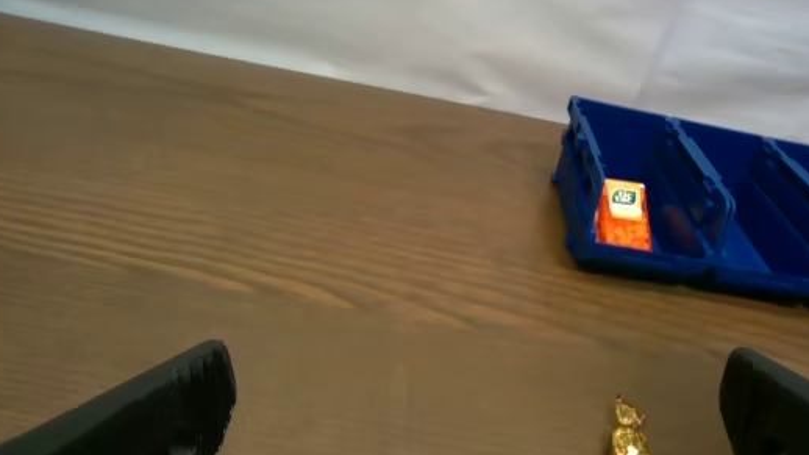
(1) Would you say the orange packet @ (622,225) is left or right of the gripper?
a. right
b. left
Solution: a
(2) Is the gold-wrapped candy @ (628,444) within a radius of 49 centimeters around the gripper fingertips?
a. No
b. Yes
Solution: b
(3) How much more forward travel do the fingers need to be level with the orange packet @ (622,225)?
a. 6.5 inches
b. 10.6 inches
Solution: b
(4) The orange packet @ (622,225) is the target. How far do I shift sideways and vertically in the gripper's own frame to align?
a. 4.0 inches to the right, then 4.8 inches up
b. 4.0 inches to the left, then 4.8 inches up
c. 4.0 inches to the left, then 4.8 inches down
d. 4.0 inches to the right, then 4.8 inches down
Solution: d
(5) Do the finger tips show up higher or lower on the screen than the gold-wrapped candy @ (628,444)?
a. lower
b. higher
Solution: b
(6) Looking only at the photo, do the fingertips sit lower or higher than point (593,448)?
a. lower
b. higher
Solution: b
